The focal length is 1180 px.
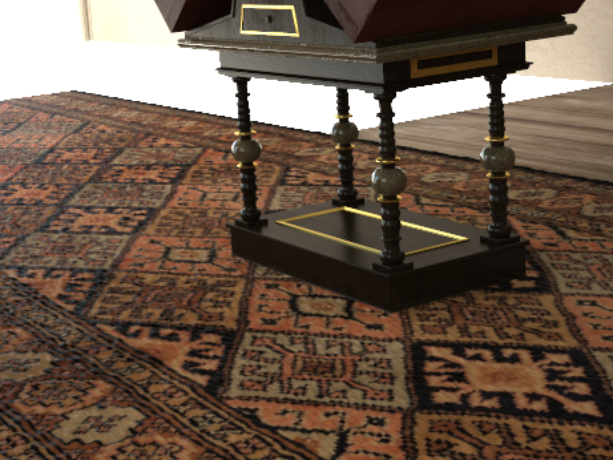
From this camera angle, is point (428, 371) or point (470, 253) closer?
point (428, 371)

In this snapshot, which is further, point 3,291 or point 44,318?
point 3,291

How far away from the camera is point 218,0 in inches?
232

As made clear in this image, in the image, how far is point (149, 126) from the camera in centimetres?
1074

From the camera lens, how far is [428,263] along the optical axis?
532 centimetres

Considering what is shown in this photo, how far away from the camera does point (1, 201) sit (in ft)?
26.1

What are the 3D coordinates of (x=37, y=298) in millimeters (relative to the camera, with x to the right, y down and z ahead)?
(-1310, 337, 5681)

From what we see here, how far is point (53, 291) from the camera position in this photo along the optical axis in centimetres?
578

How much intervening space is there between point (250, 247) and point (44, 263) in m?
1.15

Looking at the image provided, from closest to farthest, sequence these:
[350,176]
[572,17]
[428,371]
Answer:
[428,371], [350,176], [572,17]

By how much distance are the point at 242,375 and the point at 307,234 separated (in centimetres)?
146

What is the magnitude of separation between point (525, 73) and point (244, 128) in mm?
7204

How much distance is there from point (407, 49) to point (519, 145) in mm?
4282

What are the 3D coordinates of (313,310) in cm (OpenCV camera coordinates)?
(3, 36, 531)

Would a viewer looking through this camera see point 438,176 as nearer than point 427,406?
No

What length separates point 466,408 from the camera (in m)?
4.19

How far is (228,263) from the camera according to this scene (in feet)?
20.1

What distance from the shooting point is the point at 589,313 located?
5114mm

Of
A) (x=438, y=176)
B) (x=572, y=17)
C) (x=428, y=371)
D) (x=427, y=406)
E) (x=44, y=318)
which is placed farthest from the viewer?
(x=572, y=17)

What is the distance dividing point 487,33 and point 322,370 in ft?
5.31

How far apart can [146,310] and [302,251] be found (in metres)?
0.81

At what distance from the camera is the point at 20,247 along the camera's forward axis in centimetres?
666

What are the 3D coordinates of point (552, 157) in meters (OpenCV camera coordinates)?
(1.70, -0.51, 8.45)
